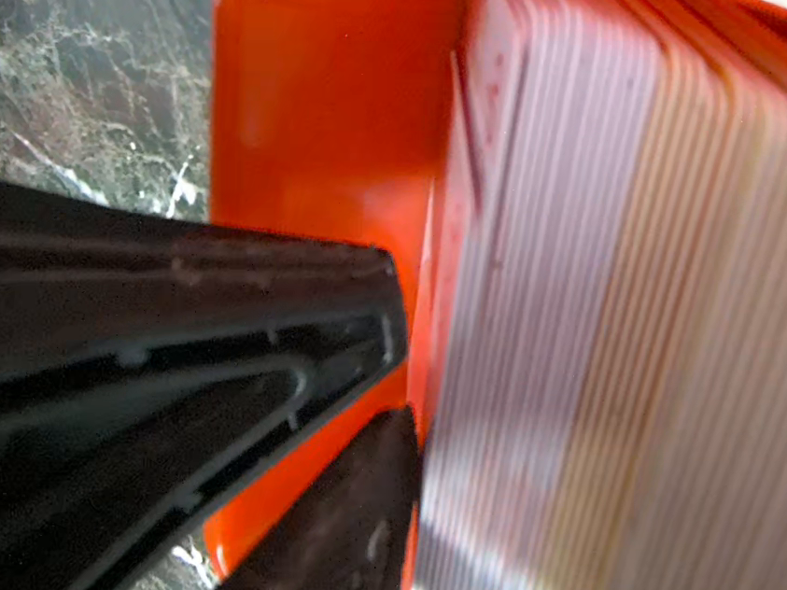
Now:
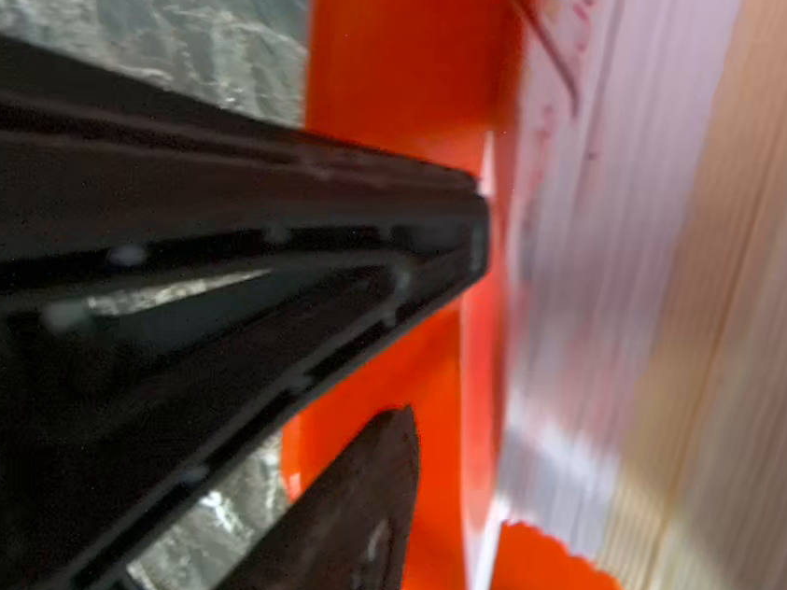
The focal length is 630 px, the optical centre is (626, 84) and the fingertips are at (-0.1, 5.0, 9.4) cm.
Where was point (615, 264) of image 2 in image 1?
[521, 384]
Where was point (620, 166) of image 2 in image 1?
[523, 280]
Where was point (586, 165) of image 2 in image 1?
[489, 273]
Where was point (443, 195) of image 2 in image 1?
[341, 287]
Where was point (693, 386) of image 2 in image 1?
[609, 509]
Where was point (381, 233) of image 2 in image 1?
[266, 338]
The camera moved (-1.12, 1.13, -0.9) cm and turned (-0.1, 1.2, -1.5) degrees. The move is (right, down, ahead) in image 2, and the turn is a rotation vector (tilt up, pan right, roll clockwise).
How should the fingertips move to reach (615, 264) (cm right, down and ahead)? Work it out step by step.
Same point in image 1: (521, 384)
Lens distortion: small
Without the rotation = (521, 384) rotated by (0.1, -1.2, 1.5) degrees = (500, 381)
Disparity in y = 381 - 264 = 117 px
Pixels from centre = 381 - 84 = 297 px
Depth = (focal length * move down - pixels from centre * move ahead) / disparity = (630 * 1.13 - 297 * (-0.9)) / 117 = (711.9 - (-267.3)) / 117 = 979.2 / 117 = 8.4 cm
Right of the camera: about -0.1 cm
Down from the camera: about 2.2 cm
From the fingertips = (right, down, depth) - fingertips = (-0.1, 2.2, 8.4) - (-0.1, 5.0, 9.4) = (0.0, -2.8, -1.0) cm
Between the fingers? no
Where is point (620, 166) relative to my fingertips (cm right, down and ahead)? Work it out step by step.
Same point in image 1: (523, 280)
Lens distortion: small
Without the rotation = (523, 280) rotated by (0.1, -1.2, 1.5) degrees = (504, 277)
Disparity in x = 504 - 620 = -116 px
Pixels from centre = 504 - 626 = -122 px
Depth = (focal length * move right - pixels from centre * move ahead) / disparity = (630 * (-1.12) - (-122) * (-0.9)) / (-116) = (-705.6 - 109.8) / (-116) = -815.4 / (-116) = 7.0 cm
Right of the camera = (x - centre x) * depth / focal length = (620 - 626) * 7.0 / 630 = -0.1 cm
Down from the camera = (y - centre y) * depth / focal length = (166 - 84) * 7.0 / 630 = 0.9 cm
From the fingertips = (right, down, depth) - fingertips = (-0.1, 0.9, 7.0) - (-0.1, 5.0, 9.4) = (0.0, -4.1, -2.4) cm
Between the fingers? no
